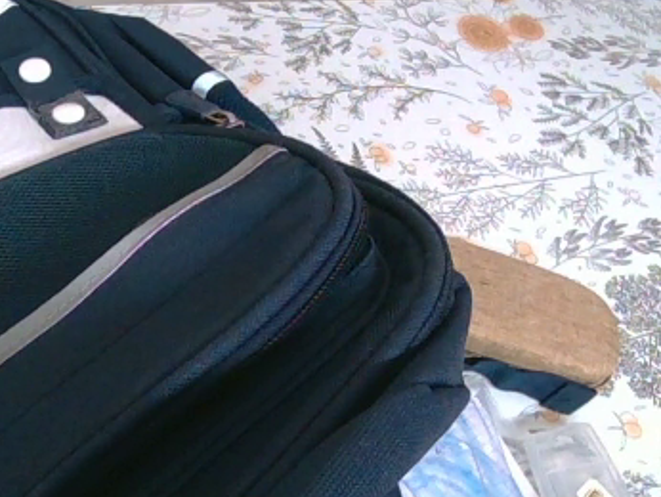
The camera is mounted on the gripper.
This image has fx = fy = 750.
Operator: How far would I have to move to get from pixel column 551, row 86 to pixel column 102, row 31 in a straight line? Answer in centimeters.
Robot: I get 33.8 cm.
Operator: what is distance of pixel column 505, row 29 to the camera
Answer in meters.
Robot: Close to 0.601 m.
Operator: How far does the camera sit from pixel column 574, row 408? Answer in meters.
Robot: About 0.413 m.
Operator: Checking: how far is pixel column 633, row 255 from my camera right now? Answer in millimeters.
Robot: Its depth is about 501 mm.
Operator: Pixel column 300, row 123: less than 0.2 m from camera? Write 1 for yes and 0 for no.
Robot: 0
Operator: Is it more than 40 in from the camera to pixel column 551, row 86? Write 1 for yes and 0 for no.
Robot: 0
